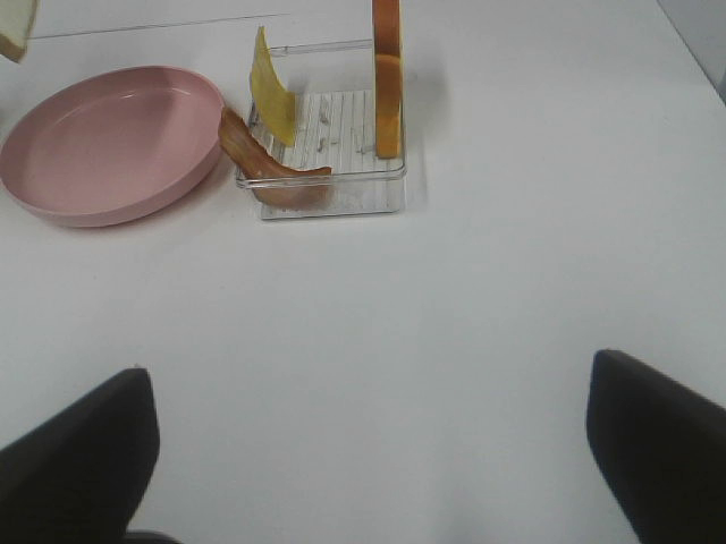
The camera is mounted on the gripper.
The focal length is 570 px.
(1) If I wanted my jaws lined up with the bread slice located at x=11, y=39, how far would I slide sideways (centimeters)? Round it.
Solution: 24cm to the left
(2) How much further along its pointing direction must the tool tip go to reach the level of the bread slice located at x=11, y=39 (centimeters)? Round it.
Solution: around 33cm
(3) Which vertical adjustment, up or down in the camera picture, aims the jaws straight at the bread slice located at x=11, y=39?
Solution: up
